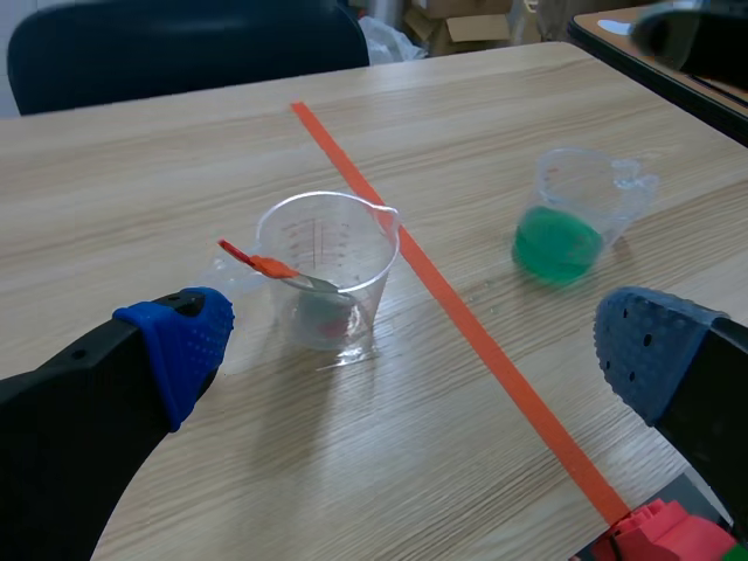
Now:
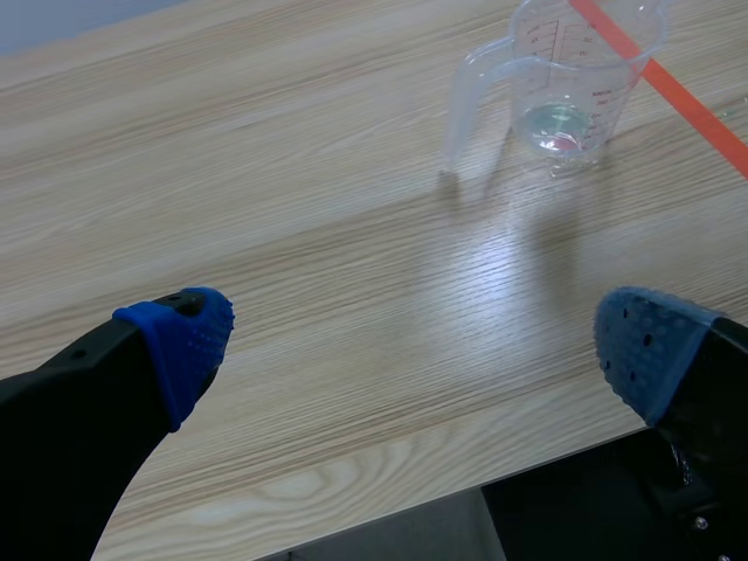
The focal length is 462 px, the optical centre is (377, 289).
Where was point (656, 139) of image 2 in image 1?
[415, 325]
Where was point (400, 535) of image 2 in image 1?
out of view
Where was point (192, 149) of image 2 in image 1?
out of view
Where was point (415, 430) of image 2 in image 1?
out of view
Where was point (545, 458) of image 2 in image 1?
out of view
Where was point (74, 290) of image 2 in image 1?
out of view
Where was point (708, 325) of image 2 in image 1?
on the gripper
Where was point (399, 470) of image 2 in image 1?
out of view
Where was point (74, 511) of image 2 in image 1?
on the gripper
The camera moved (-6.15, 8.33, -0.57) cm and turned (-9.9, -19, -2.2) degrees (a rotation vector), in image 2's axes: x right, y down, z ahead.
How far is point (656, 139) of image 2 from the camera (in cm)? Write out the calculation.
Match in image 1: (415, 325)
Lens distortion: small
Corrected for the turn = (415, 325) rotated by (9.9, 19, 2.2) degrees = (580, 249)
Disparity in y = 249 − 139 = 110 px
Pixels from centre = 249 − 289 = -40 px
Depth = (focal length × move down − pixels from centre × move ahead) / disparity = (462 × 8.33 − (-40) × (-0.57)) / 110 = (3848.46 − 22.8) / 110 = 3825.66 / 110 = 34.8 cm
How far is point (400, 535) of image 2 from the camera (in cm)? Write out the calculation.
Match in image 1: out of view, so can't triangulate
Estimated depth ≈ 87.7 cm
